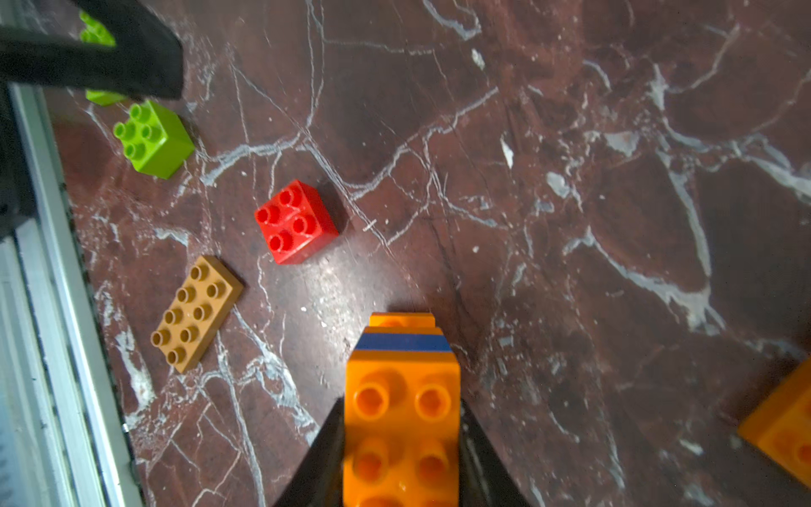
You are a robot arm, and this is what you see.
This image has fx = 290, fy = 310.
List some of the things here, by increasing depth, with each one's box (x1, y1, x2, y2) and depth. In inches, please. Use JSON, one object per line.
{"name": "red toy brick", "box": [255, 180, 338, 264], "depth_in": 5.8}
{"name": "green toy brick", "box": [114, 100, 194, 179], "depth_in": 6.9}

